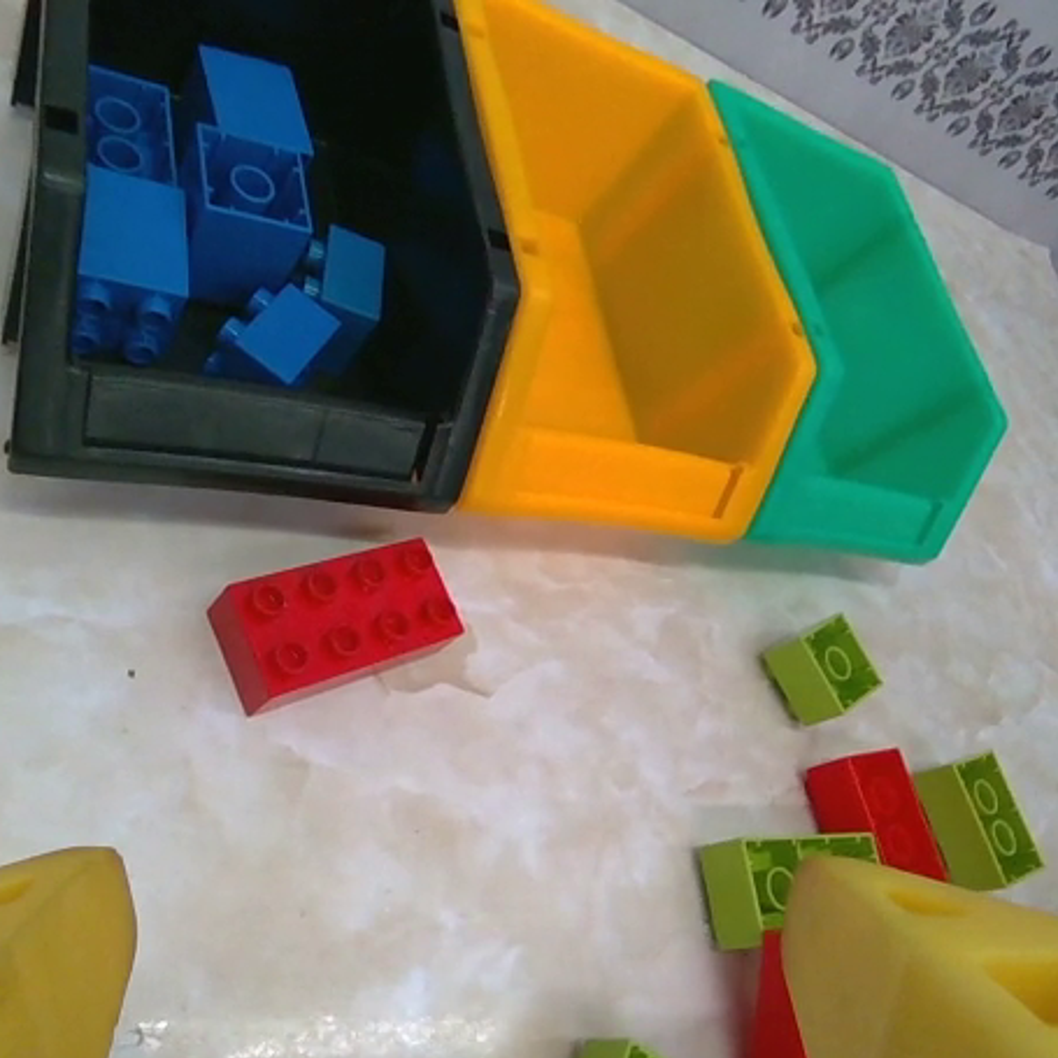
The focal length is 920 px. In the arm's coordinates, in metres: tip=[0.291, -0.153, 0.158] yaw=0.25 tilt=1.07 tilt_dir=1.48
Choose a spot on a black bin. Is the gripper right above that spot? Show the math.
Black bin: pixel (247, 440)
Spot straight below the gripper: (114, 997)
Offset right in the picture ≈ 0.000 m
Offset up in the picture ≈ 0.128 m
Picture right, in the arm's axes = (cos(yaw), sin(yaw)) = (cos(0.25), sin(0.25)) = (0.969, 0.247)
Picture up, in the arm's axes = (-sin(yaw), cos(yaw)) = (-0.247, 0.969)
Move = offset right × picture right + offset up × picture up = 0.000 × (0.969, 0.247) + 0.128 × (-0.247, 0.969) = (-0.032, 0.124) m
Goal = tip + move = (0.291, -0.153) + (-0.032, 0.124) = (0.259, -0.029) m
Distance to move = √((-0.032)² + 0.124²) = 0.128 m
Lined up (within 0.02 m)? 0.128 ≥ 0.02, so no
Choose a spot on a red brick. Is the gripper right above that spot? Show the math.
Red brick: pixel (338, 624)
Spot straight below the gripper: (114, 997)
Offset right in the picture ≈ 0.034 m
Offset up in the picture ≈ 0.090 m
Picture right, in the arm's axes = (cos(yaw), sin(yaw)) = (cos(0.25), sin(0.25)) = (0.969, 0.247)
Picture up, in the arm's axes = (-sin(yaw), cos(yaw)) = (-0.247, 0.969)
Move = offset right × picture right + offset up × picture up = 0.034 × (0.969, 0.247) + 0.090 × (-0.247, 0.969) = (0.011, 0.096) m
Goal = tip + move = (0.291, -0.153) + (0.011, 0.096) = (0.302, -0.057) m
Distance to move = √(0.011² + 0.096²) = 0.097 m
Lined up (within 0.02 m)? 0.097 ≥ 0.02, so no
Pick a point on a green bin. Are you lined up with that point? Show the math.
Green bin: pixel (875, 375)
Spot straight below the gripper: (114, 997)
Offset right in the picture ≈ 0.274 m
Offset up in the picture ≈ 0.265 m
Picture right, in the arm's axes = (cos(yaw), sin(yaw)) = (cos(0.25), sin(0.25)) = (0.969, 0.247)
Picture up, in the arm's axes = (-sin(yaw), cos(yaw)) = (-0.247, 0.969)
Move = offset right × picture right + offset up × picture up = 0.274 × (0.969, 0.247) + 0.265 × (-0.247, 0.969) = (0.200, 0.324) m
Goal = tip + move = (0.291, -0.153) + (0.200, 0.324) = (0.491, 0.171) m
Distance to move = √(0.200² + 0.324²) = 0.381 m
Lined up (within 0.02 m)? 0.381 ≥ 0.02, so no
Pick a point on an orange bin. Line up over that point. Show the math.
Orange bin: pixel (633, 326)
Spot straight below the gripper: (114, 997)
Offset right in the picture ≈ 0.153 m
Offset up in the picture ≈ 0.255 m
Picture right, in the arm's axes = (cos(yaw), sin(yaw)) = (cos(0.25), sin(0.25)) = (0.969, 0.247)
Picture up, in the arm's axes = (-sin(yaw), cos(yaw)) = (-0.247, 0.969)
Move = offset right × picture right + offset up × picture up = 0.153 × (0.969, 0.247) + 0.255 × (-0.247, 0.969) = (0.085, 0.285) m
Goal = tip + move = (0.291, -0.153) + (0.085, 0.285) = (0.376, 0.132) m
Distance to move = √(0.085² + 0.285²) = 0.297 m
Lined up already (within 0.02 m)? 0.297 ≥ 0.02, so no
